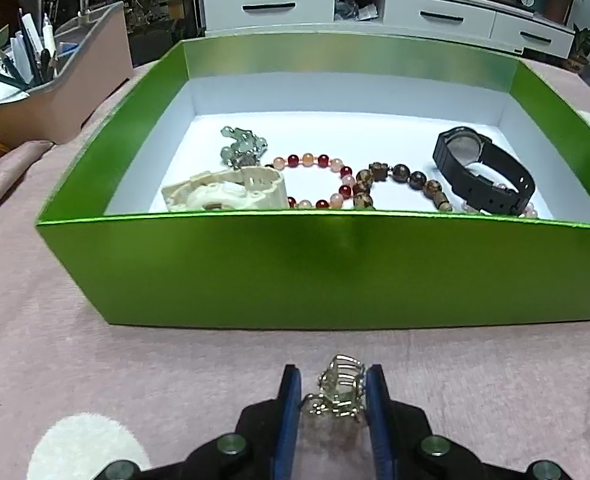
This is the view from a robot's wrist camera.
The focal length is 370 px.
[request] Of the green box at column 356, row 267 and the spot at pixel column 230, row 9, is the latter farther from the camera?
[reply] yes
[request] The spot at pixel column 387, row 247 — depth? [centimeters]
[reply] about 11.9 cm
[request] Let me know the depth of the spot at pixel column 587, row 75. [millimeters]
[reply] about 1859 mm
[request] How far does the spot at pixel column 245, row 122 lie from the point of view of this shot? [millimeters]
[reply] about 290 mm
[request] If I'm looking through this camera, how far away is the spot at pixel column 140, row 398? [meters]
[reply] about 0.144 m
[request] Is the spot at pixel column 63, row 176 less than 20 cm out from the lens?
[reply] yes
